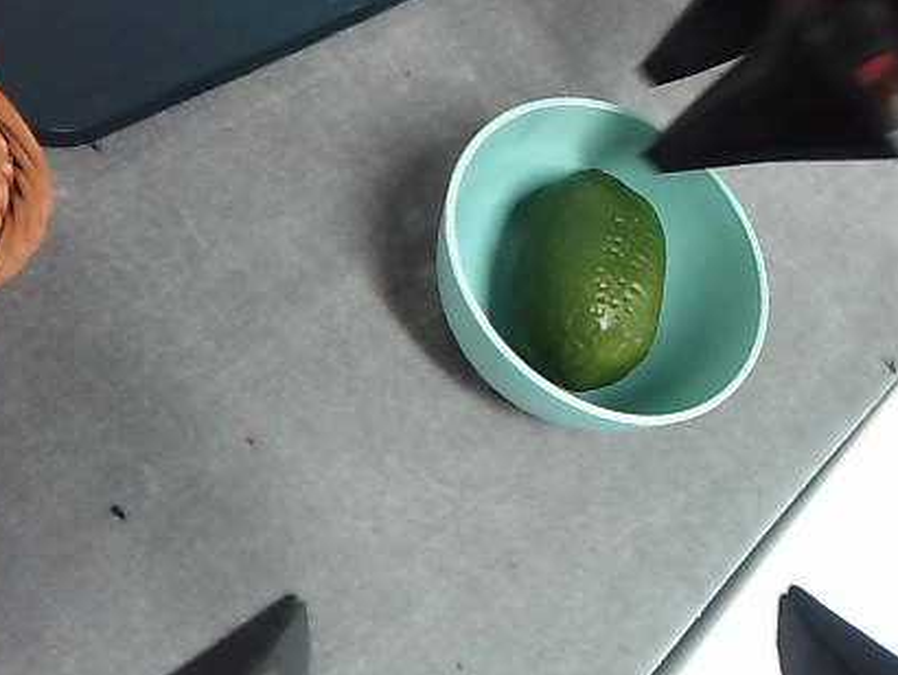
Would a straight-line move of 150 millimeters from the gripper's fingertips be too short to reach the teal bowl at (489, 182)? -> yes
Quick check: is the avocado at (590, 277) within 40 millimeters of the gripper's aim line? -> yes
